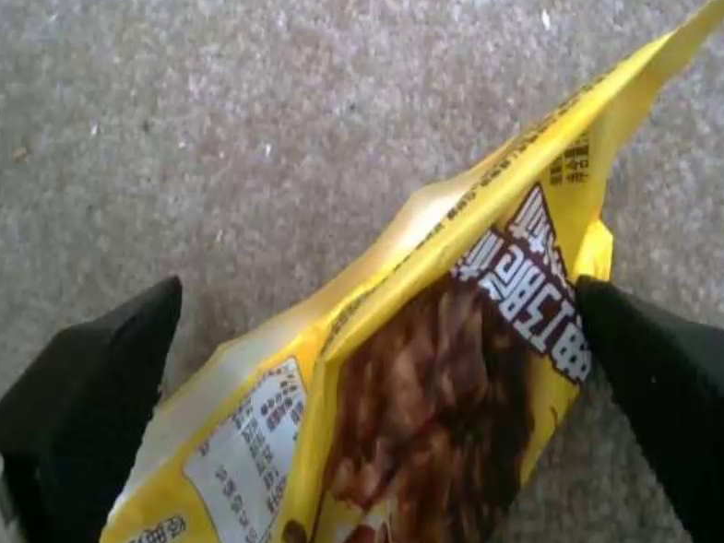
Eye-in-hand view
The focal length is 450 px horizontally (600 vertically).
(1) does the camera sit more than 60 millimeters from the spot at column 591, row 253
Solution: Yes.
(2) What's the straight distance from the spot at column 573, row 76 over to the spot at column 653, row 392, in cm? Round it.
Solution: 9 centimeters.
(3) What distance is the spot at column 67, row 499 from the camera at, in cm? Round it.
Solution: 7 centimeters.
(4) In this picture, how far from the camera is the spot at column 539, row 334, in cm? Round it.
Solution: 12 centimeters.
